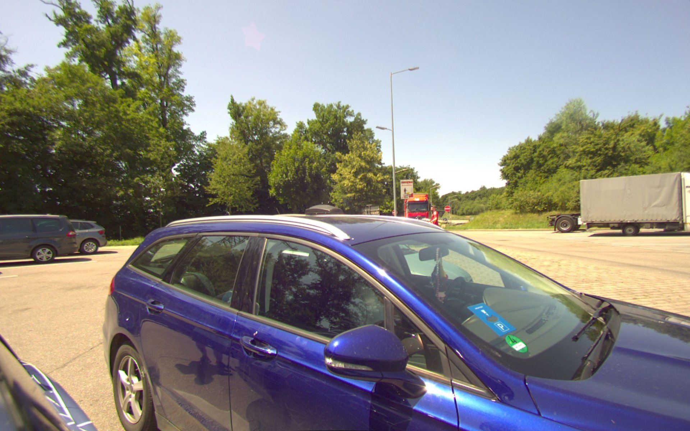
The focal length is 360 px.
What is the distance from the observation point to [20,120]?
2103 cm

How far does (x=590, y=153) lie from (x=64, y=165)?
46.4 m

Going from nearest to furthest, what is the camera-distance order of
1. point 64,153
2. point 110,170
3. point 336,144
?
point 64,153
point 110,170
point 336,144

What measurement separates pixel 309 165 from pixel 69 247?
79.1 feet

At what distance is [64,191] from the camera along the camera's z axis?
2327cm

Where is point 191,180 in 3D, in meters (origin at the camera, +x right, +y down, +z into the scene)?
(-15.60, -3.44, 37.73)

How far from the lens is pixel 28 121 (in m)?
25.7

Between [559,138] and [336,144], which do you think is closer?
[559,138]

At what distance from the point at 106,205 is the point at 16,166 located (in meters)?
6.03

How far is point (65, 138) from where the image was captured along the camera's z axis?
74.8 feet

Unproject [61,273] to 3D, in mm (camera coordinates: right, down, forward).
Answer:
(-7996, 1667, 10327)

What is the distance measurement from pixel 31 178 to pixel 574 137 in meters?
52.5

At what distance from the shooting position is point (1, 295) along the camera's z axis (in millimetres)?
7320

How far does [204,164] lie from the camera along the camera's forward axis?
3917 centimetres

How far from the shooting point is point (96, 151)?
25.1m

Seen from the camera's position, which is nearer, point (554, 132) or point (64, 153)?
point (64, 153)

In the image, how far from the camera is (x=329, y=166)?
6887cm

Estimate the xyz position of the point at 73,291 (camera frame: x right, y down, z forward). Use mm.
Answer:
(-5653, 1591, 7609)

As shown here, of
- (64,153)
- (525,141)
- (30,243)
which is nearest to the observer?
(30,243)

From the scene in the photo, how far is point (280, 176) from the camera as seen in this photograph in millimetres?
34690

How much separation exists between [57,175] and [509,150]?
5191cm

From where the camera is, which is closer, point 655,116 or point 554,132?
point 655,116

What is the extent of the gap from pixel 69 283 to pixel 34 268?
4800 millimetres
